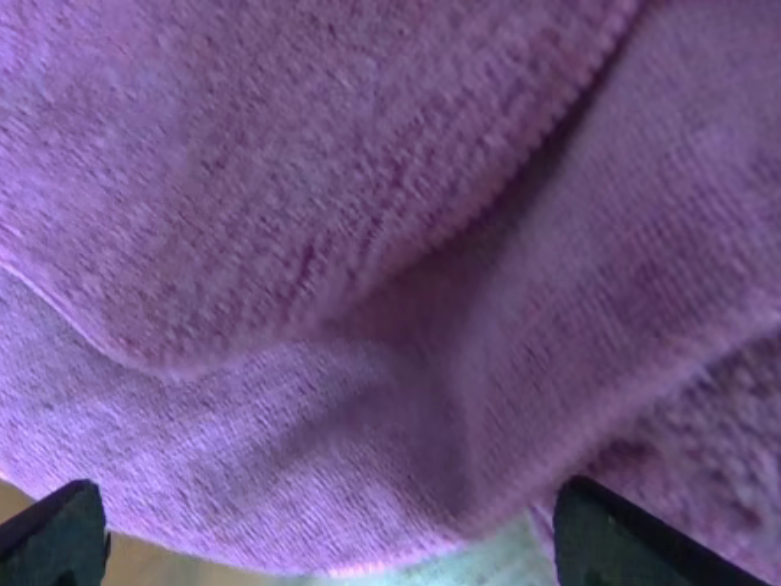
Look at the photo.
camera to the purple cloth near [282, 333] distance pls
No need to be exact.

The purple cloth near [282, 333] sits 112 mm from the camera.

How far is the purple cloth near [282, 333] laterally from where the fingertips are? No need to be exact.

For the fingers to line up with the purple cloth near [282, 333], the hand should shift 8 mm left.

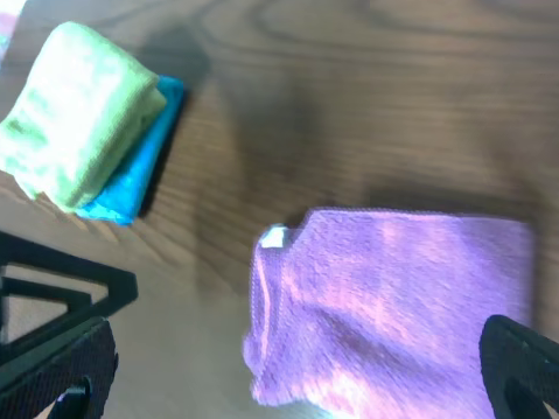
camera to the purple cloth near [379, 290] distance pls
No need to be exact.

The purple cloth sits 198 mm from the camera.

How far is the purple cloth laterally from where the fingertips are? No need to be exact.

For the fingers to line up with the purple cloth, the hand should shift 46 mm right.

